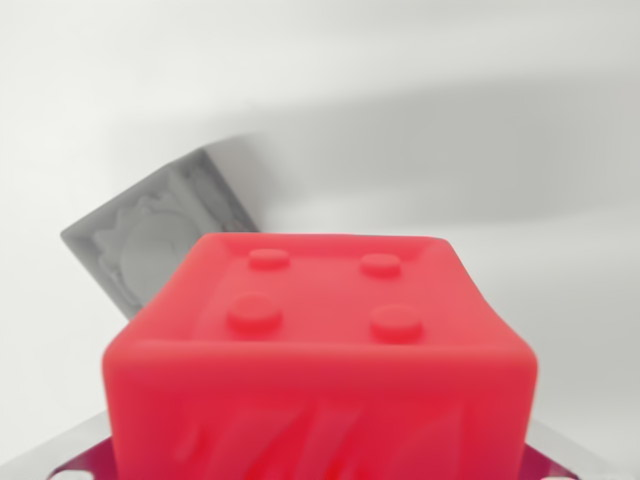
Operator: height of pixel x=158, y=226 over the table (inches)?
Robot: 2.0 in
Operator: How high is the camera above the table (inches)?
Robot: 9.7 in
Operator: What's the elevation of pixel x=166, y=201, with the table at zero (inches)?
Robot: 2.0 in
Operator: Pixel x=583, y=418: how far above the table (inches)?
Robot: 0.0 in
